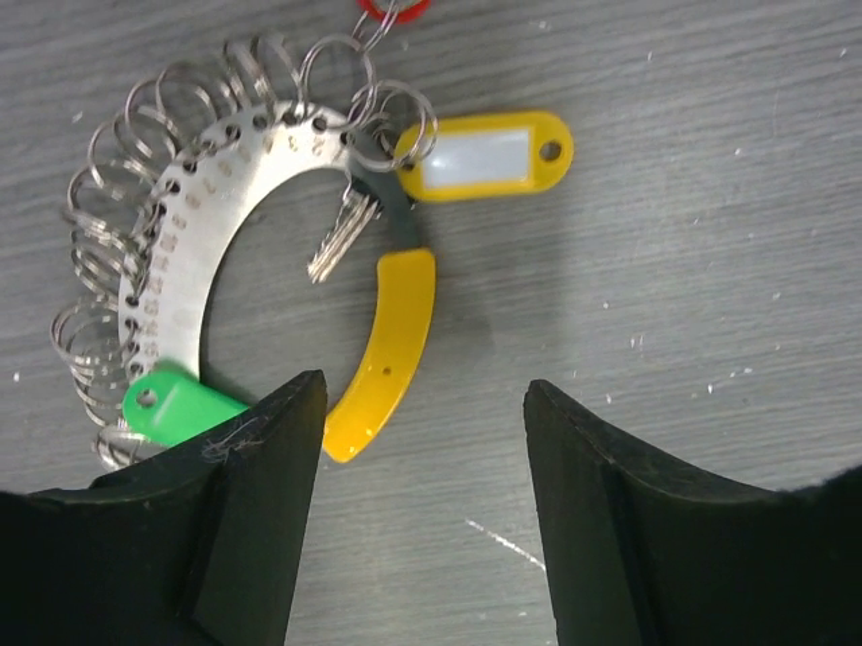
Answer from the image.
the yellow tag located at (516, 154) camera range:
14.1 cm
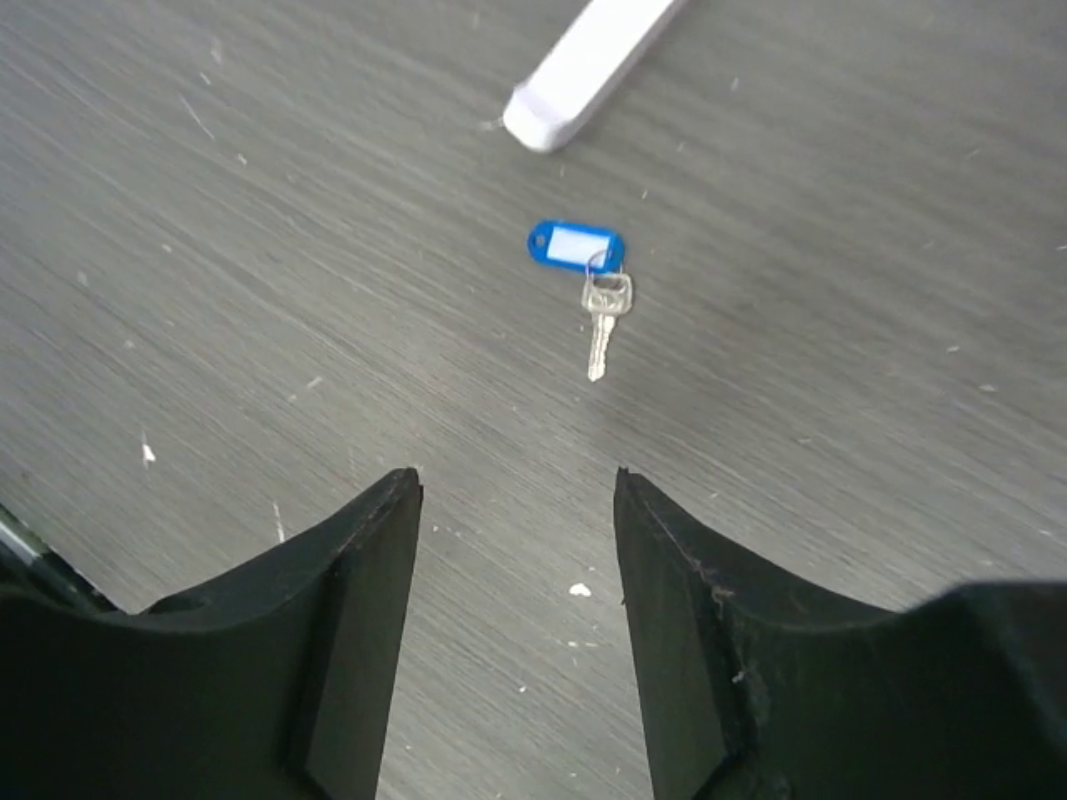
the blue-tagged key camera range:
32.3 cm
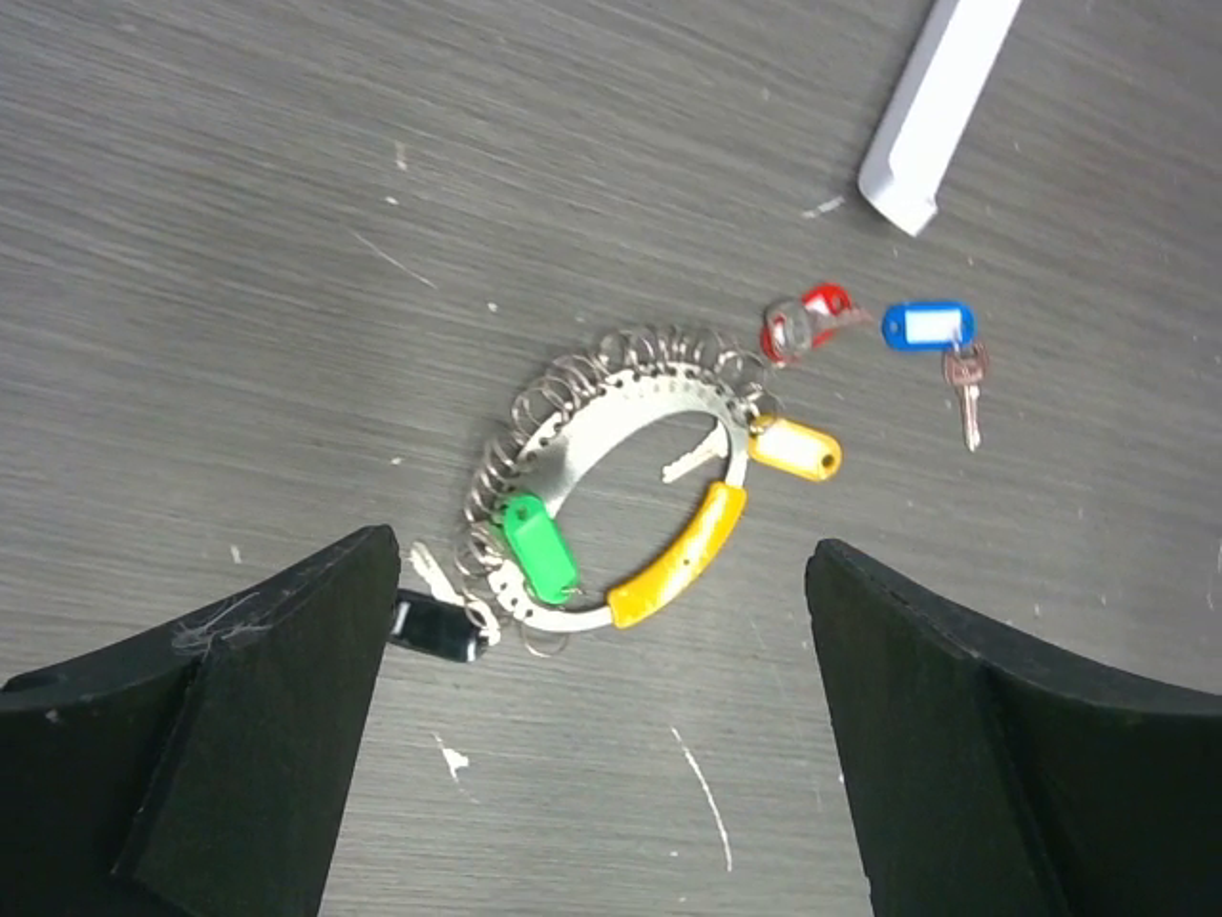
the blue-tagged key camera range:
35.2 cm
